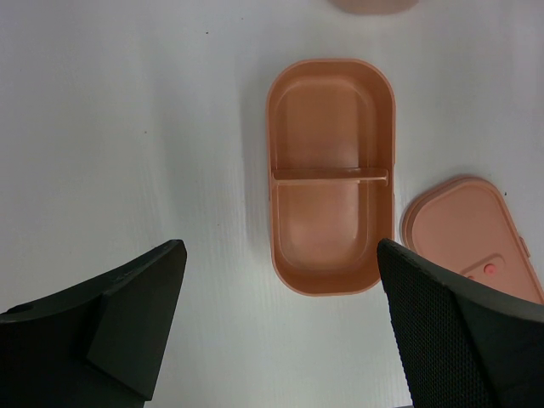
At what distance from the camera does the spot at pixel (455, 365) appear? No need to be exact.
3 inches

In this photo, does the spot at pixel (402, 331) lie less than 3 inches from the point the shot was taken from? Reply YES or NO.
NO

Of the spot at pixel (450, 334) and the spot at pixel (400, 135), which one is farther from the camera?
the spot at pixel (400, 135)

Is the camera closer to the spot at pixel (393, 352) than to the spot at pixel (173, 59)? Reply YES or NO.
NO

So how far away from us is the spot at pixel (208, 223) in this picture? No need to be exact.
12 inches

Please give distance of the spot at pixel (208, 223) from the spot at pixel (450, 334). No need to be exact.
10 inches

